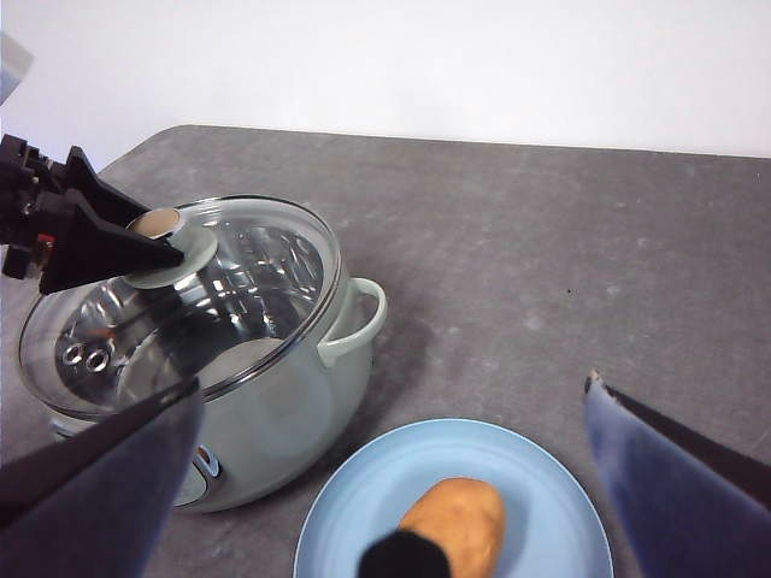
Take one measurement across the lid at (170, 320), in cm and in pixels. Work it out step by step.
True size ~ 22.3 cm
Edge pixels: (46, 401), (322, 223)
Apparent size = sqrt((322 - 46)**2 + (401 - 223)**2) = 328 px
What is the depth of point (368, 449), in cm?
41.2
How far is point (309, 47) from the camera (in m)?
0.790
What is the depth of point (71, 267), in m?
0.341
